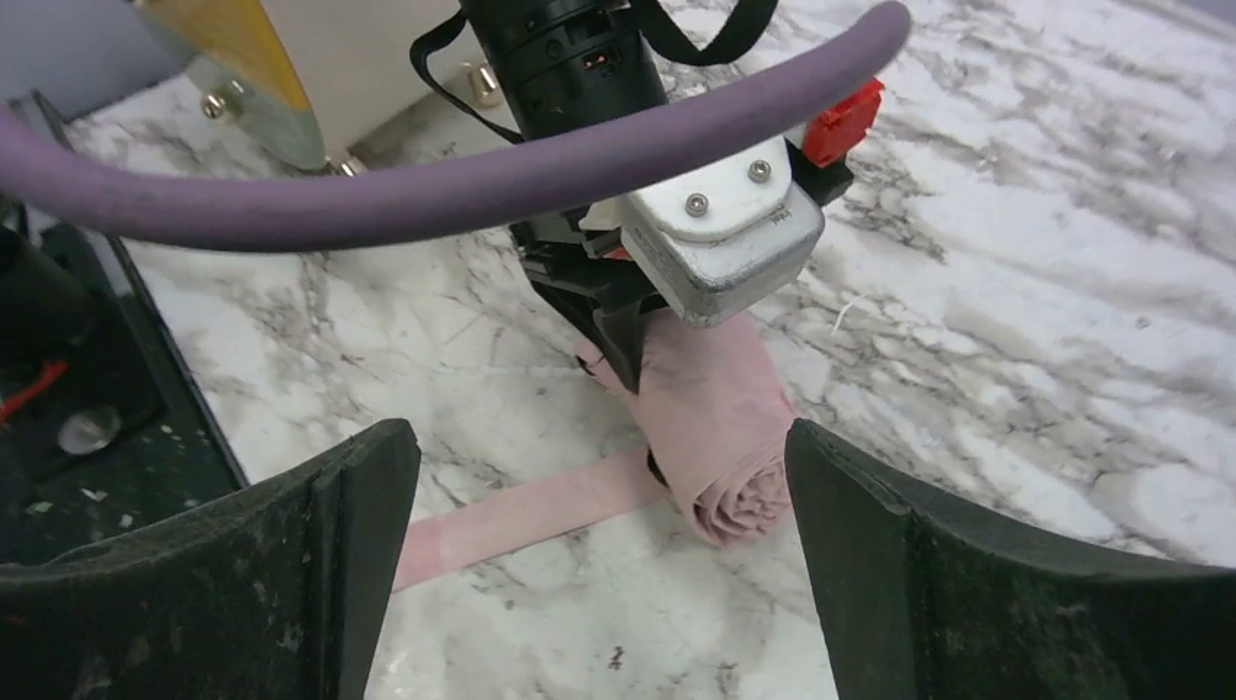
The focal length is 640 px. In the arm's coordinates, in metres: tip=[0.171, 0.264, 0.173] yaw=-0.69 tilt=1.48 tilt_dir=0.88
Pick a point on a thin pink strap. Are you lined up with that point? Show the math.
Thin pink strap: pixel (602, 489)
Going straight down, the gripper lands at: (631, 603)
Offset right in the image: about -0.013 m
Offset up in the image: about 0.054 m
Image right, in the arm's axes = (cos(yaw), sin(yaw)) = (cos(-0.69), sin(-0.69)) = (0.771, -0.637)
Image up, in the arm's axes = (-sin(yaw), cos(yaw)) = (0.637, 0.771)
Move = offset right * image right + offset up * image up = -0.013 * (0.771, -0.637) + 0.054 * (0.637, 0.771) = (0.024, 0.050) m
New position = tip + move = (0.171, 0.264) + (0.024, 0.050) = (0.195, 0.314) m
Length of the move = sqrt(0.024^2 + 0.050^2) = 0.055 m
Lined up (within 0.02 m)? 0.055 >= 0.02, so no
